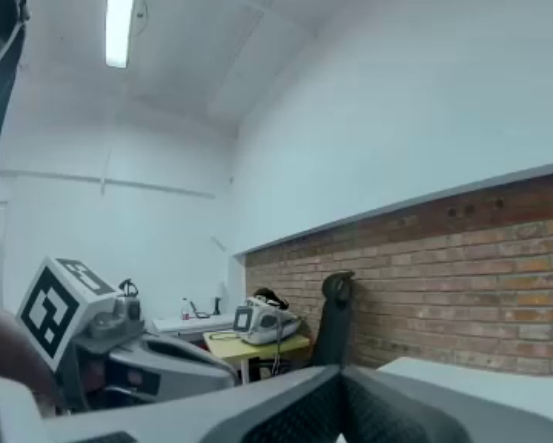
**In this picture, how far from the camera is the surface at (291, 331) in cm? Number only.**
129.5

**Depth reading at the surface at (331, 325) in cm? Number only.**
100.9

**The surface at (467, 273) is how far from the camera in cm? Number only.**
62.0

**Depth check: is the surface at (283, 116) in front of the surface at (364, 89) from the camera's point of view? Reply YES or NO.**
NO

